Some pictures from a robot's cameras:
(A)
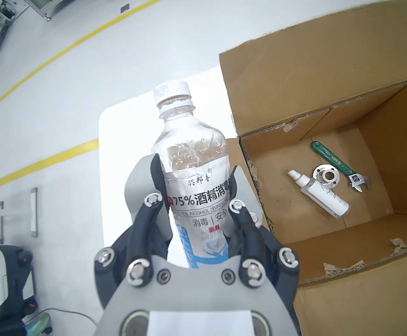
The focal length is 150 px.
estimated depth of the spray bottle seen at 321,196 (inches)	12.2
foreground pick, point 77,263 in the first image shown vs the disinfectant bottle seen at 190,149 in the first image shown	disinfectant bottle seen at 190,149 in the first image shown
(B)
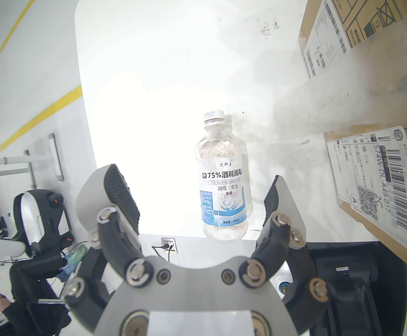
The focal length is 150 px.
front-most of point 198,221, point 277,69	point 277,69
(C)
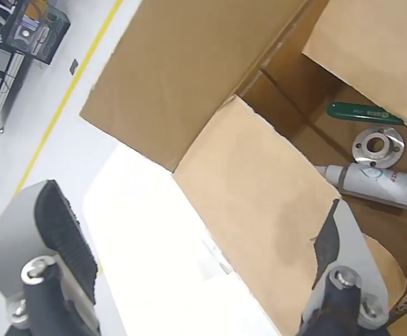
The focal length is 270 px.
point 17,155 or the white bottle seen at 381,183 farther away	point 17,155
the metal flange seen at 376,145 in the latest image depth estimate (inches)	13.2
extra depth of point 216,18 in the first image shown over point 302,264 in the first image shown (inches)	39.7
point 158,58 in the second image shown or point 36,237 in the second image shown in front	point 158,58 in the second image shown
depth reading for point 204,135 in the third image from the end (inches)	4.5
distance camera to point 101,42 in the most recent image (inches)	80.2
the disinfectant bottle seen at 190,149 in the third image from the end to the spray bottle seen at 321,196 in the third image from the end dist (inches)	13.5
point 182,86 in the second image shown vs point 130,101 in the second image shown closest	point 182,86 in the second image shown
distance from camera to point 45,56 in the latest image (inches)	98.1
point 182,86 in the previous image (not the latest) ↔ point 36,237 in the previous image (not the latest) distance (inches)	67.8
